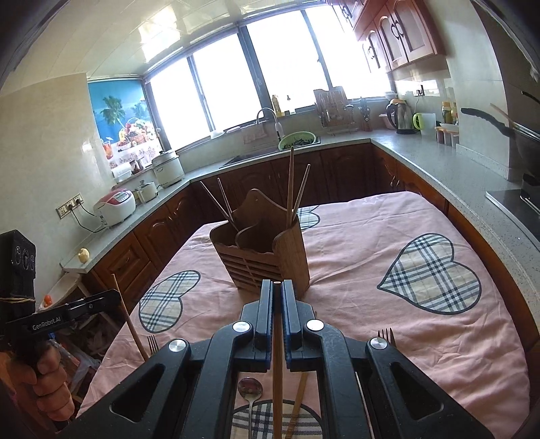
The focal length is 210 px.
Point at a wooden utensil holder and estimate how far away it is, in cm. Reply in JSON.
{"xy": [239, 250], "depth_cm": 31.1}
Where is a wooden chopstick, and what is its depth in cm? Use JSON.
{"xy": [297, 202], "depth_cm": 31.1}
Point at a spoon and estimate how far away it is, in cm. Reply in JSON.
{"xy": [250, 389], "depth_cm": 20.3}
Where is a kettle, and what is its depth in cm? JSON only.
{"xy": [398, 111], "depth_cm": 113.0}
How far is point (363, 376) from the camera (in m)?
0.059
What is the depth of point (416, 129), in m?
1.116
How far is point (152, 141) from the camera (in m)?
1.880
